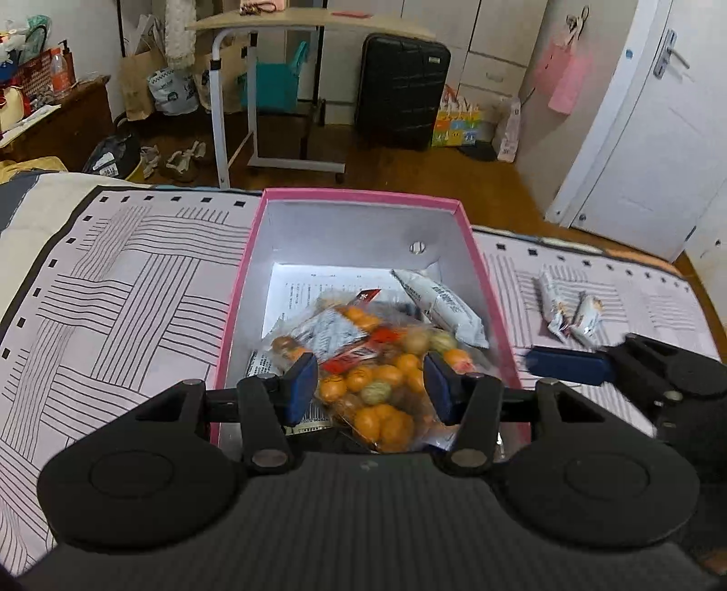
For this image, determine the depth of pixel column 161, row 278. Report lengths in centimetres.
35.3cm

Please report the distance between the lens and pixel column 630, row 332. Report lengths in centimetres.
38.5cm

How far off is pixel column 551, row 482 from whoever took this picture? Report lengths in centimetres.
4.7cm

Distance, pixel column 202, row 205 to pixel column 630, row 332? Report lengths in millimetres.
663mm

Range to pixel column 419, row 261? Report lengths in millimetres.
411mm

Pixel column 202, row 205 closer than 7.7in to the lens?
no

